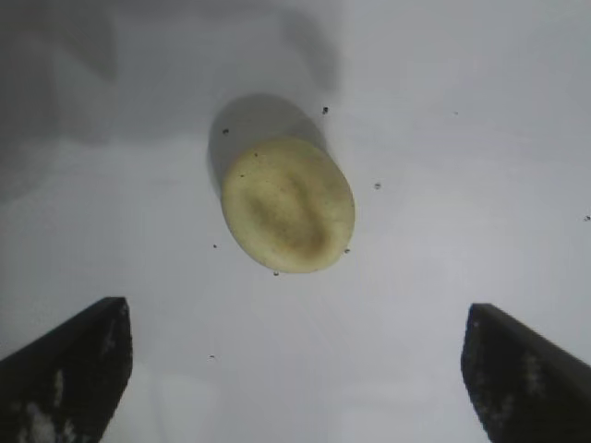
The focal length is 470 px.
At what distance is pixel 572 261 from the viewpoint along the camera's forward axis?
225 mm

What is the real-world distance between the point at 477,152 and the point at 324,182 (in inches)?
3.05

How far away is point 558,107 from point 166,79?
171 millimetres

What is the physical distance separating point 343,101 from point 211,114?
59mm

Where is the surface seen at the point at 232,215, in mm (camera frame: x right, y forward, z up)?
(-27, 191, -2)

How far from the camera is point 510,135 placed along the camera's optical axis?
0.693ft

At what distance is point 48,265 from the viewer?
0.23 meters

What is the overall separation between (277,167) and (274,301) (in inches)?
3.11

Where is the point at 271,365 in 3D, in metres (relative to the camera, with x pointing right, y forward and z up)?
(-0.014, 0.241, -0.078)

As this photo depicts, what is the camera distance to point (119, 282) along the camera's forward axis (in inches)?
9.10

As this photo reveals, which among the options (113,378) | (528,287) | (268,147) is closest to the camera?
(113,378)

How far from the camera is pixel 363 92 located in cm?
20.7

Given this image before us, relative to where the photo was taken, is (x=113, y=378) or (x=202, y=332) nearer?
(x=113, y=378)

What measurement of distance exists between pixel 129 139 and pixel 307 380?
14.6 centimetres

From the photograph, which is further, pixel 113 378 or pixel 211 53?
pixel 211 53

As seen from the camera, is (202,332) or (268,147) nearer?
(268,147)

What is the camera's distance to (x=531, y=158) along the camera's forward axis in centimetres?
21.4

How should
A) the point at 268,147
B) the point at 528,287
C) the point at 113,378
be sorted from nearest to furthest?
the point at 113,378
the point at 268,147
the point at 528,287

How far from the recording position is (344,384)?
0.798 feet

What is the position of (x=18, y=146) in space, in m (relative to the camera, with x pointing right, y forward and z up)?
(-0.126, 0.216, 0.029)

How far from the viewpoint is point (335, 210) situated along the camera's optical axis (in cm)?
18.6

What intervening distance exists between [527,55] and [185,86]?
5.81 inches

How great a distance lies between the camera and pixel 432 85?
20.6cm
